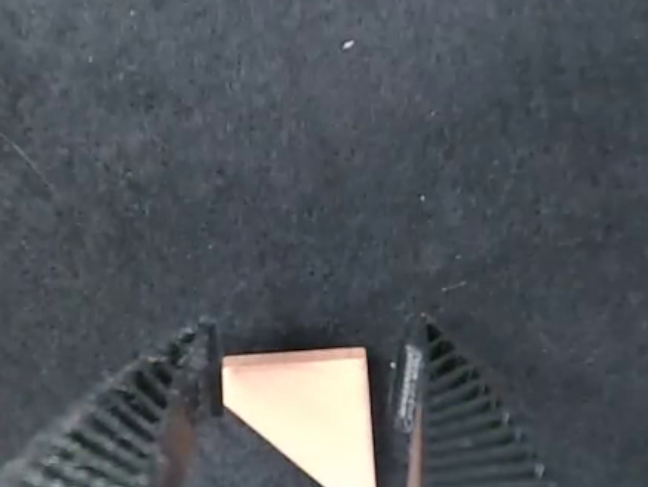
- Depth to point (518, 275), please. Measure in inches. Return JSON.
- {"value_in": 5.2}
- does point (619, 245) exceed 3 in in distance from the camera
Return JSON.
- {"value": true}
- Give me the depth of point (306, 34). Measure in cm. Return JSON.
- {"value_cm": 12.8}
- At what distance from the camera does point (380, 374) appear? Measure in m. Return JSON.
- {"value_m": 0.136}
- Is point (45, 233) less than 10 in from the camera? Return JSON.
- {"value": true}
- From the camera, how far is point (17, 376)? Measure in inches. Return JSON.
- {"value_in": 5.4}
